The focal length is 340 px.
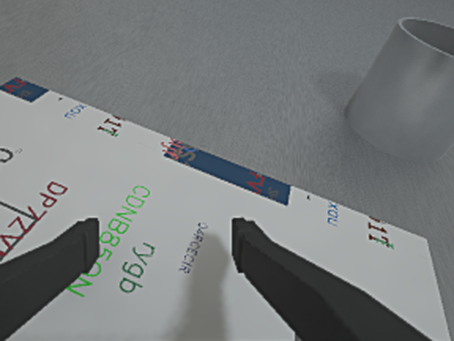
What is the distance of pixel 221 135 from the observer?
0.25 meters

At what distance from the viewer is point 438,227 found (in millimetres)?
240

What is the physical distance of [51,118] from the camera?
0.21 metres

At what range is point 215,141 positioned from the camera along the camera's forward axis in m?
0.24

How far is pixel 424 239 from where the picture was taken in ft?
0.75

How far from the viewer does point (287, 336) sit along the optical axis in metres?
0.16

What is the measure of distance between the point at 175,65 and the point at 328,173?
0.16m

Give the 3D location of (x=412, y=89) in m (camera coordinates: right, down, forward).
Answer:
(0.130, -0.059, 0.260)

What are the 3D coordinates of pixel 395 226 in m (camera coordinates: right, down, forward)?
(0.103, 0.034, 0.229)

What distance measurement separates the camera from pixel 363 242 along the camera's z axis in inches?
8.31

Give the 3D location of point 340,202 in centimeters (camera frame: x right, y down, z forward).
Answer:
(7.2, 2.0, 23.1)

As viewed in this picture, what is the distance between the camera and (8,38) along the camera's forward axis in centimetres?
26.3

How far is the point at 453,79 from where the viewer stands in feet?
0.80
